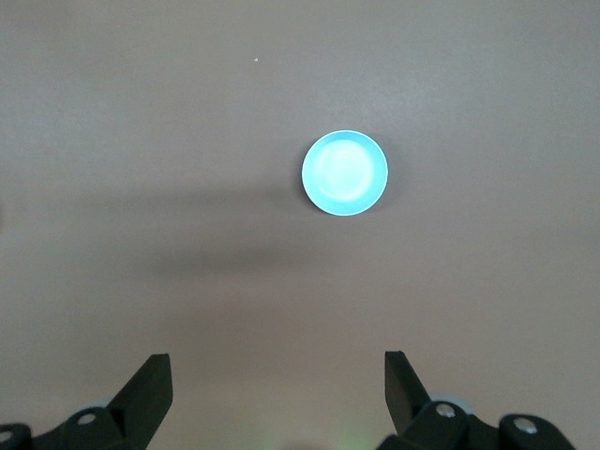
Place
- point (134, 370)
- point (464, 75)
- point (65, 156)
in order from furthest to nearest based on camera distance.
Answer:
point (134, 370)
point (65, 156)
point (464, 75)

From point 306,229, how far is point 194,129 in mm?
226

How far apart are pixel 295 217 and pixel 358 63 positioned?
0.793 feet

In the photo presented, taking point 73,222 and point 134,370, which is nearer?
point 73,222

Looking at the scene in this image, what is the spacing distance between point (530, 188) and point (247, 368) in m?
0.543

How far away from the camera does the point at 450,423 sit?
0.322 feet

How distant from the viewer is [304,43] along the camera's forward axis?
0.507 metres

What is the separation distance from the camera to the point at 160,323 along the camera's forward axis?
62.2 centimetres

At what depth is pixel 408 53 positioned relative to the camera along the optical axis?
0.503 metres

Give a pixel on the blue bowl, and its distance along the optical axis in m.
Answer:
[346,174], 0.545 m

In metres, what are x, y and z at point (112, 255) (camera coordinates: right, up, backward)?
(-0.314, -0.048, -0.597)

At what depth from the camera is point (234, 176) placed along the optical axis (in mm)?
557

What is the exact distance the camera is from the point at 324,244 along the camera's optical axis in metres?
0.575

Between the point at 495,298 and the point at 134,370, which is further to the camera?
the point at 134,370

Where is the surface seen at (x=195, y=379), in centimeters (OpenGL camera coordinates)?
(-19.1, -27.3, -64.5)

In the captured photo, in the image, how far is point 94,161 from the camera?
0.562 meters

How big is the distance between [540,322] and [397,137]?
385 mm

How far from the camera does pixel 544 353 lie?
0.600 meters
